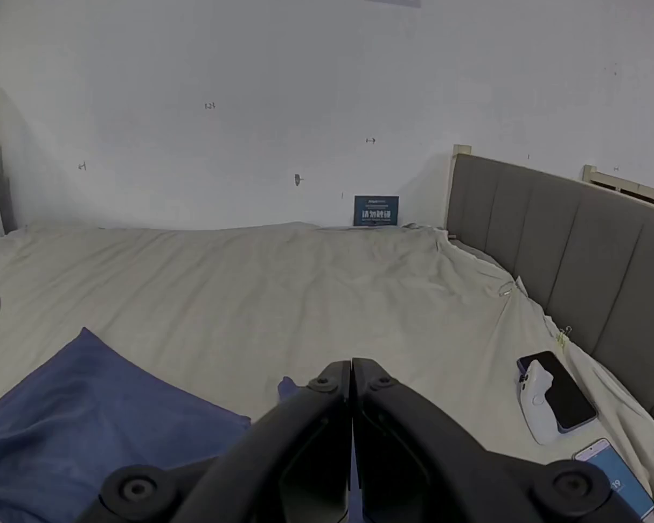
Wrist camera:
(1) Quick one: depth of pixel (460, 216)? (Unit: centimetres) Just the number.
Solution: 96.2
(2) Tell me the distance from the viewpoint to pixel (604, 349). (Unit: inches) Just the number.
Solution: 14.1
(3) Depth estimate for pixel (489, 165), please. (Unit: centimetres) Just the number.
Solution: 77.7
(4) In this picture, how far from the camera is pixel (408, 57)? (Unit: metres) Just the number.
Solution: 0.933
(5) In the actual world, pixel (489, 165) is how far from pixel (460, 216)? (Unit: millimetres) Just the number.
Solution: 226
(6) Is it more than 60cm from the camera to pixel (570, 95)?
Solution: Yep
